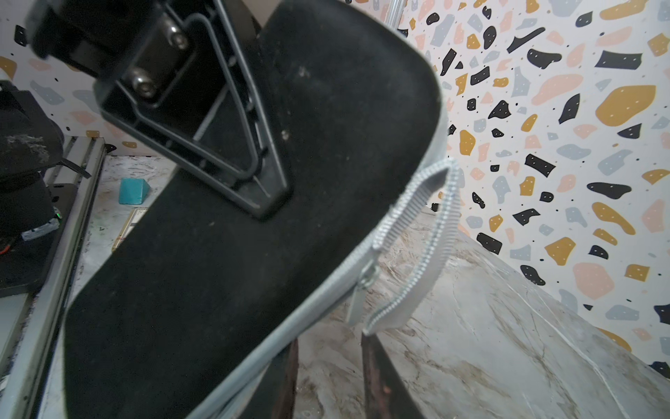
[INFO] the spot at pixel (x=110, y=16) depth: 8.1 centimeters.
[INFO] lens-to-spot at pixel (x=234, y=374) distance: 7.7 centimeters.
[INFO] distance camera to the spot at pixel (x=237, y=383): 7.9 centimeters.
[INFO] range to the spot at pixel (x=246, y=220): 8.0 centimeters.
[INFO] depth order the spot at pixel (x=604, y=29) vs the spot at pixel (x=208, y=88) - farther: The spot at pixel (x=604, y=29).
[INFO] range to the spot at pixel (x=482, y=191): 58.5 centimeters.
